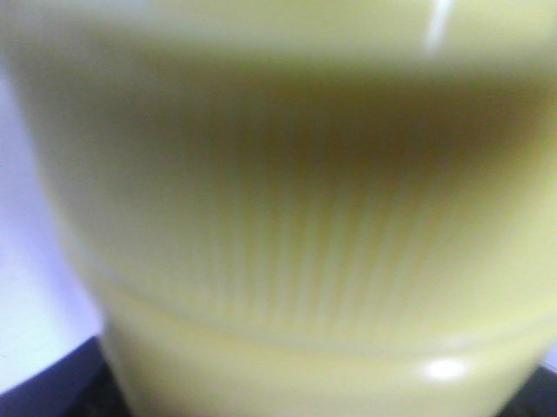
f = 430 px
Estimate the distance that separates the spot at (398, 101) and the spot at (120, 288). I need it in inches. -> 4 in.
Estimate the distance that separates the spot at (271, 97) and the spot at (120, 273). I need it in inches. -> 3 in.
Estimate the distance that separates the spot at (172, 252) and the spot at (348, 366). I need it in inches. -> 2 in.
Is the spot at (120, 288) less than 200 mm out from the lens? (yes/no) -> Yes.
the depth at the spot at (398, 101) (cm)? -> 16 cm.
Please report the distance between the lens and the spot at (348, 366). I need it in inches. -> 4 in.
